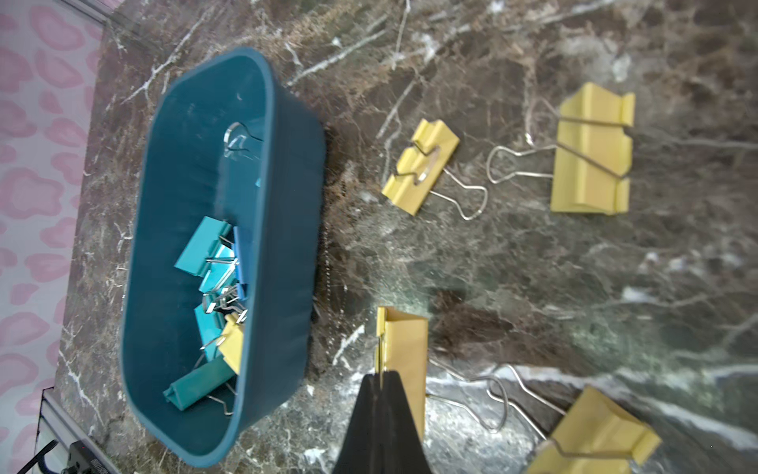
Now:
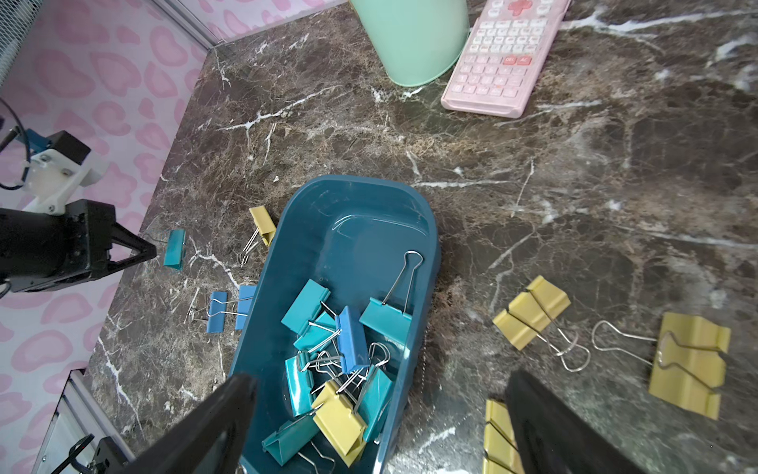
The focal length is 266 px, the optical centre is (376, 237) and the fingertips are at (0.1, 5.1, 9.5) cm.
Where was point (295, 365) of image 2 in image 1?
[202, 309]
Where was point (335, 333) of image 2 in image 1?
[234, 263]
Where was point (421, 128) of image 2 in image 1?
[296, 11]
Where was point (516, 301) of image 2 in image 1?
[403, 161]
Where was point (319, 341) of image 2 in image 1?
[222, 277]
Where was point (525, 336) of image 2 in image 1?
[414, 196]
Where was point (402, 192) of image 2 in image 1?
[245, 60]
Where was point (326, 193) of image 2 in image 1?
[194, 108]
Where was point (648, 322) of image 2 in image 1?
[546, 129]
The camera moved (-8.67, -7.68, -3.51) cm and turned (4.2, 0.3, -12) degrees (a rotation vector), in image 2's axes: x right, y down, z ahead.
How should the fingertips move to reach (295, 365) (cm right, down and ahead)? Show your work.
Match in image 1: (202, 309)
Lens distortion: small
With the camera's turn undone = (202, 309) rotated by (-4.2, -0.3, 12) degrees = (183, 291)
Shift in x = 183 - 295 = -112 px
Pixels from centre = 183 - 376 = -193 px
Depth = (focal length * move right - pixels from centre * move ahead) / shift = (266 * (-8.67) - (-193) * (-3.51)) / (-112) = (-2306.22 - 677.43) / (-112) = -2983.65 / (-112) = 26.6 cm
Right of the camera ≈ -8.1 cm
Down from the camera ≈ 11.9 cm
Offset = (right, down, depth) - fingertips = (-8.1, 11.9, 26.6) - (0.1, 5.1, 9.5) = (-8.2, 6.8, 17.1) cm
Would closing now pinch that exact spot? no
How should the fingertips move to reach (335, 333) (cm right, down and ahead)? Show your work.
Match in image 1: (234, 263)
Lens distortion: small
With the camera's turn undone = (234, 263) rotated by (-4.2, -0.3, 12) degrees = (227, 252)
Shift in x = 227 - 335 = -108 px
Pixels from centre = 227 - 376 = -149 px
Depth = (focal length * move right - pixels from centre * move ahead) / shift = (266 * (-8.67) - (-149) * (-3.51)) / (-108) = (-2306.22 - 522.99) / (-108) = -2829.21 / (-108) = 26.2 cm
Right of the camera ≈ -4.0 cm
Down from the camera ≈ 8.8 cm
Offset = (right, down, depth) - fingertips = (-4.0, 8.8, 26.2) - (0.1, 5.1, 9.5) = (-4.1, 3.7, 16.7) cm
Would closing now pinch that exact spot? no
